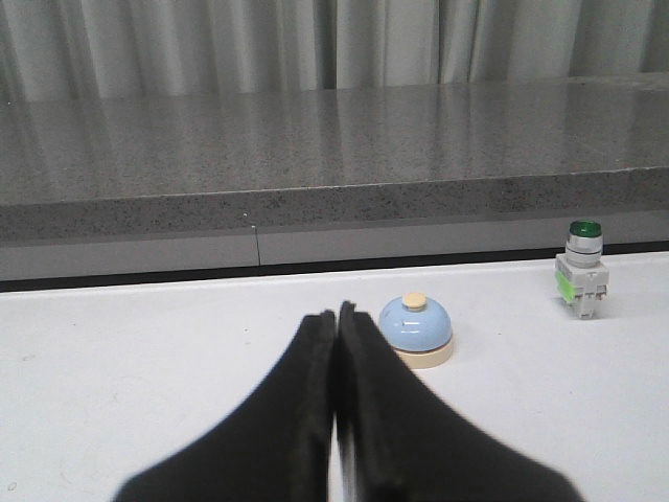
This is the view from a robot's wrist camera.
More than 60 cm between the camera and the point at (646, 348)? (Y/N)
N
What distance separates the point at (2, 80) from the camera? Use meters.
1.070 m
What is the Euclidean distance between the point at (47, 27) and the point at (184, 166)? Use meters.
0.681 m
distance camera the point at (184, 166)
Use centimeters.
58.9 cm
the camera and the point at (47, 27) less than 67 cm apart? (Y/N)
N
